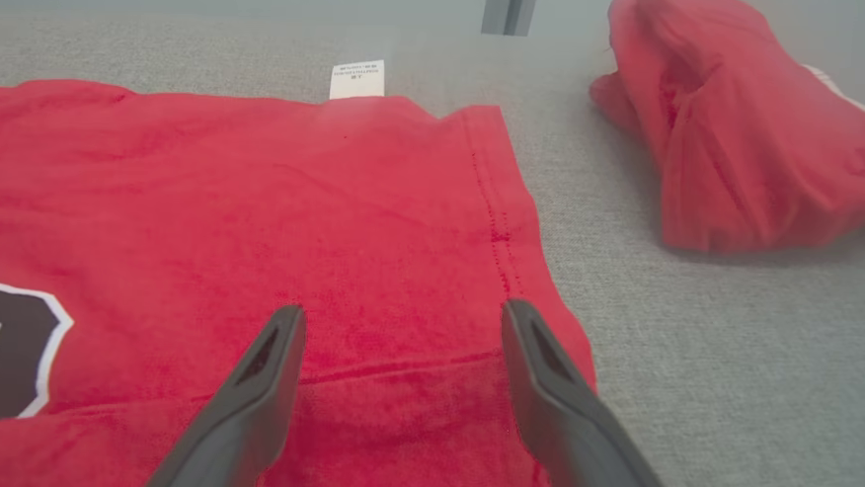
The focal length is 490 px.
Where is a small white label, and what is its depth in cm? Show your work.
Position in the image: (354, 77)
Opposite edges: (329, 82), (384, 77)
Size in pixels = sqrt((384 - 329)^2 + (82 - 77)^2) = 55 px
True size: about 2.6 cm
Depth = focal length * true size / size in pixels = 490 * 2.6 / 55 = 23.2 cm
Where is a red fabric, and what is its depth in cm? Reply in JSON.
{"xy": [188, 210], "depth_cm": 16.7}
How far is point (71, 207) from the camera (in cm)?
16.0
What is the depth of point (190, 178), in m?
0.179
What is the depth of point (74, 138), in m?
0.185
